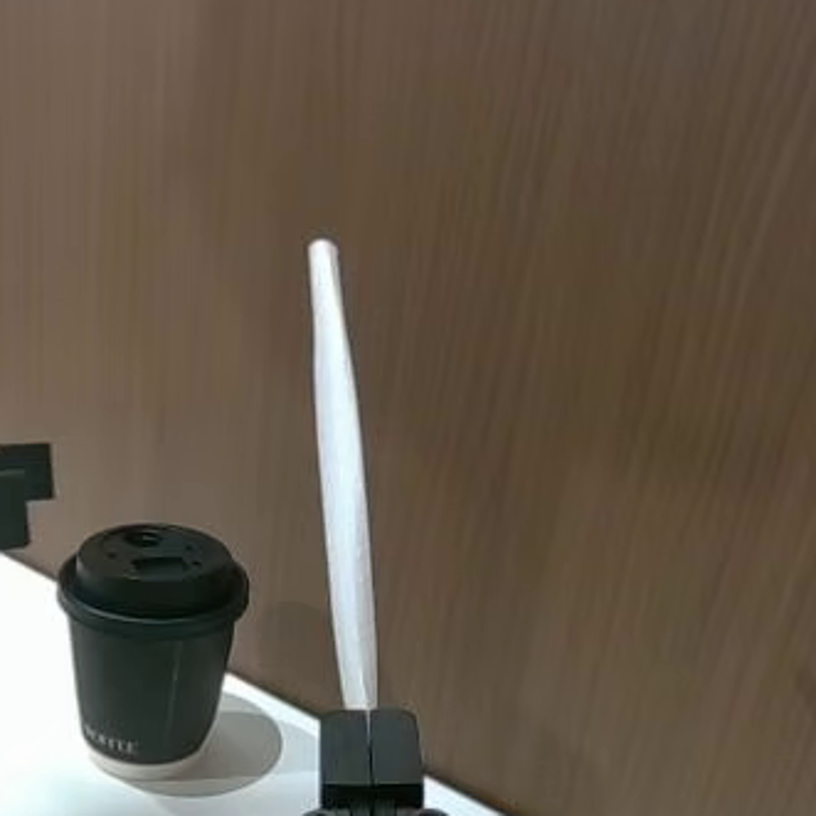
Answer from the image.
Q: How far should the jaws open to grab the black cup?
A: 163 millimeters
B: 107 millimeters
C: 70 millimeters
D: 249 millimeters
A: C
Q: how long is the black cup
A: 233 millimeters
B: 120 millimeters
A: B
